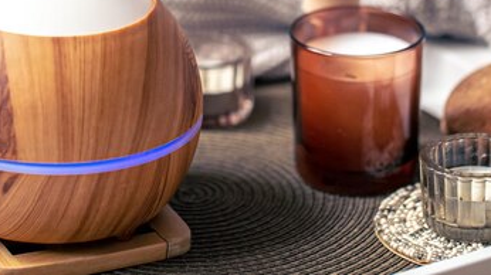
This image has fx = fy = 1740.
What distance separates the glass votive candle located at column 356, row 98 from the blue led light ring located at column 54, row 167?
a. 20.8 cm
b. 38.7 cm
a
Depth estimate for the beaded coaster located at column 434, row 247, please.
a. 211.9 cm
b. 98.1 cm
b
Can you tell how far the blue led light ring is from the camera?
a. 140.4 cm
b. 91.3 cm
b
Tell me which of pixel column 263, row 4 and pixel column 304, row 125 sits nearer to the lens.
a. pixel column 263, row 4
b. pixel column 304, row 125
b
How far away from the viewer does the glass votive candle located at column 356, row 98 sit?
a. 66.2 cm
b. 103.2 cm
b
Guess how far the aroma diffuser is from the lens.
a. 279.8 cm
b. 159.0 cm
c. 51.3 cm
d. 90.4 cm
d
